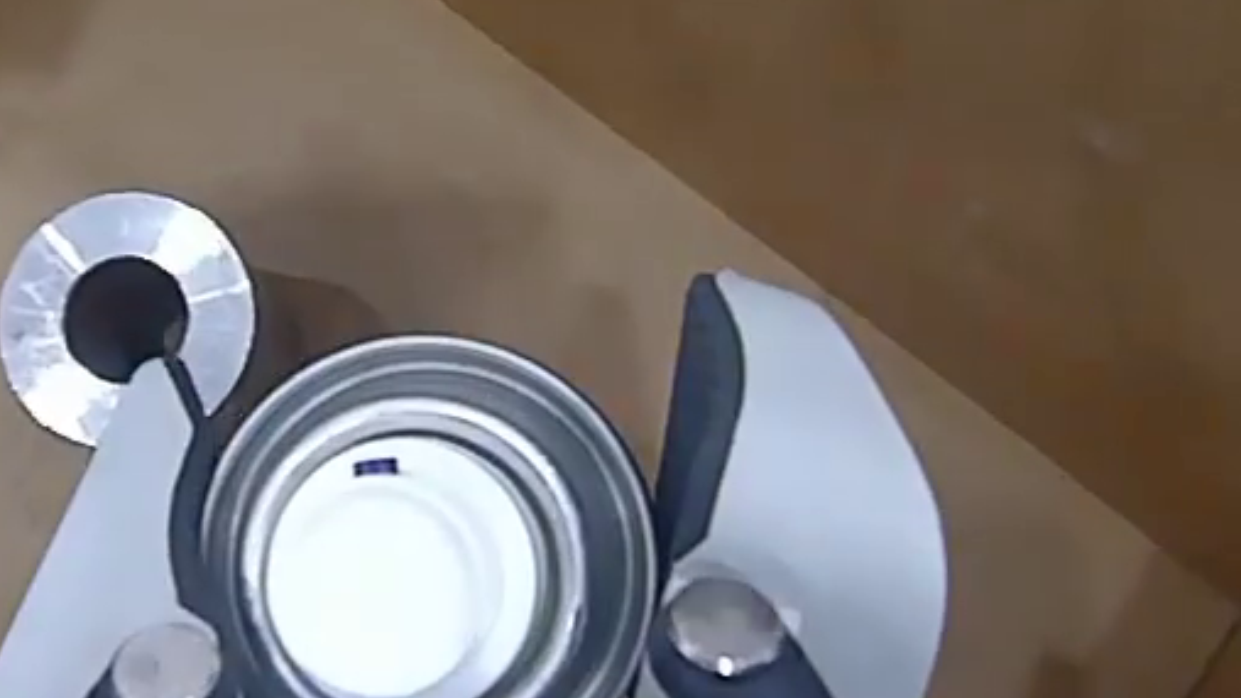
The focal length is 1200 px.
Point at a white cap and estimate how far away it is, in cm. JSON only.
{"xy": [402, 564], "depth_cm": 10.3}
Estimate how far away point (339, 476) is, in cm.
10.1
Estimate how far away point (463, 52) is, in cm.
23.1
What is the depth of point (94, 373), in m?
0.17
